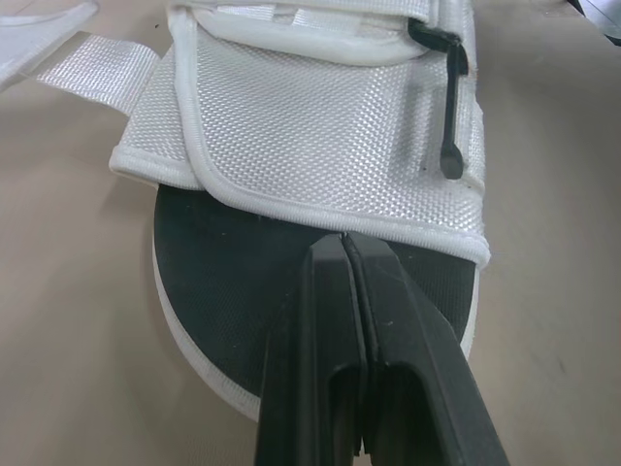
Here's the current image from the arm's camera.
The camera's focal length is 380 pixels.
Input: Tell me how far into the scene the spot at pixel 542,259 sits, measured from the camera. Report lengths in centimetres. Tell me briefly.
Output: Approximately 12 cm.
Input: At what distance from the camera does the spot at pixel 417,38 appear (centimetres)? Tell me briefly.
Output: 11 cm.
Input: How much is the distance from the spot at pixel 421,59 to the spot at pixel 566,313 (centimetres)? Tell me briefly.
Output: Estimated: 8 cm.
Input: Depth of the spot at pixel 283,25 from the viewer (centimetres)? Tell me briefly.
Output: Estimated at 12 cm.
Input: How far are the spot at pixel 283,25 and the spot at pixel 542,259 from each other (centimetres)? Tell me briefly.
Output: approx 11 cm
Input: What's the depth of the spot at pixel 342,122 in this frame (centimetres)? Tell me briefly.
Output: 12 cm.
